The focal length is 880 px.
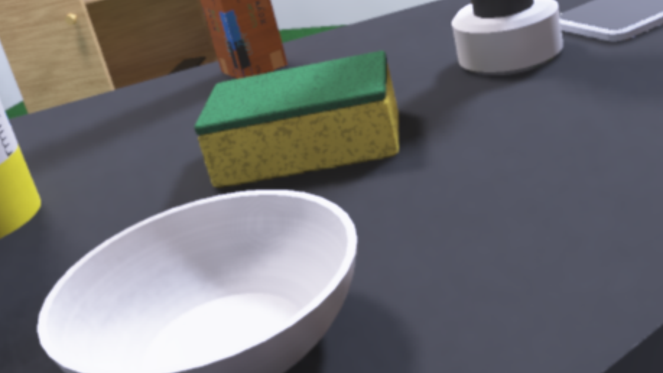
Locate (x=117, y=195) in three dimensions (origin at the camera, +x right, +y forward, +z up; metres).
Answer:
(-0.129, 0.536, -0.006)

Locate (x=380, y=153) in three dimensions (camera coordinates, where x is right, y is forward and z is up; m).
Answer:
(0.027, 0.494, 0.018)

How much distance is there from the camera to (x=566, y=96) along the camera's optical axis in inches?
20.28

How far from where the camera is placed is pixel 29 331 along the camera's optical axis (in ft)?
1.367

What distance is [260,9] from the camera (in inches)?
26.15

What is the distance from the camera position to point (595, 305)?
1.105ft

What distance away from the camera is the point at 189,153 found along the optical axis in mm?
570

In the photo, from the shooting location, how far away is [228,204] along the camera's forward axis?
40.3 centimetres

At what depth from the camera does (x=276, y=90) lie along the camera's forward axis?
518 millimetres

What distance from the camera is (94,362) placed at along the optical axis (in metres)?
0.351

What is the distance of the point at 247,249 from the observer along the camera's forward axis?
40.2 centimetres
